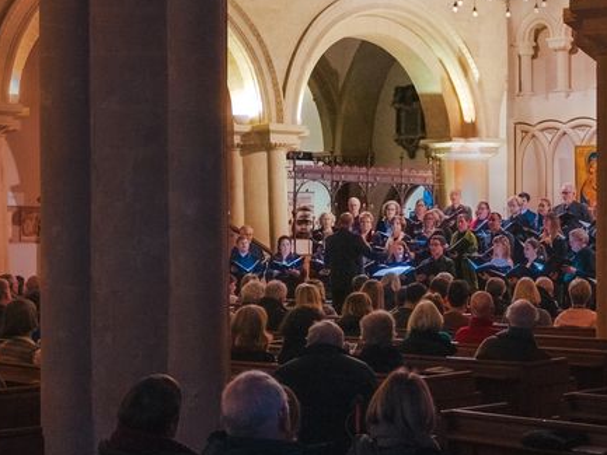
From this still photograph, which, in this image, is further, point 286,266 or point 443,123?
point 443,123

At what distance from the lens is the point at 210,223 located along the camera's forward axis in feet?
19.6

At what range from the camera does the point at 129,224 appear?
19.2ft

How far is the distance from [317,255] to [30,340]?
1151 cm

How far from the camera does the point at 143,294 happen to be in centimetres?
586

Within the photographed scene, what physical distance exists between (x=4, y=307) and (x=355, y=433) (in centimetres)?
372

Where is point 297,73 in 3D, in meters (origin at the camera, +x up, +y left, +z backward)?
(2.30, 0.08, -19.94)

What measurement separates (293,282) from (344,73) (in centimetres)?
1331

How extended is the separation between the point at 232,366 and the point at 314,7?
13.2 meters

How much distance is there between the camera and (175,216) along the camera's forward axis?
5.90 m

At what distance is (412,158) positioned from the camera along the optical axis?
91.9 feet

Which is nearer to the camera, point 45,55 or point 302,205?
point 45,55

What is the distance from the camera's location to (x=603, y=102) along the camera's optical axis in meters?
9.66

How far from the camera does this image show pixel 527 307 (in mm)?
7513

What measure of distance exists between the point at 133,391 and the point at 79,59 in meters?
2.03

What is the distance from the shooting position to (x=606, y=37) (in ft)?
31.3

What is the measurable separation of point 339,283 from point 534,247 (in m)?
3.77

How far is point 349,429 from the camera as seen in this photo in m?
5.64

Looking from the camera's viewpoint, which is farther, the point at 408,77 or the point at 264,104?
the point at 408,77

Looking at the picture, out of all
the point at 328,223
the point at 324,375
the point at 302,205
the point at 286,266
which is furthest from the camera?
the point at 302,205

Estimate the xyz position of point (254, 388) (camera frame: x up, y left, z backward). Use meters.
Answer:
(-0.47, 0.14, -3.99)

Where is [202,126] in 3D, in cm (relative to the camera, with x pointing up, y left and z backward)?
(45, 45, -595)

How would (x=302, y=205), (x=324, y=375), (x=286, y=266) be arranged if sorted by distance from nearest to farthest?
(x=324, y=375) < (x=286, y=266) < (x=302, y=205)
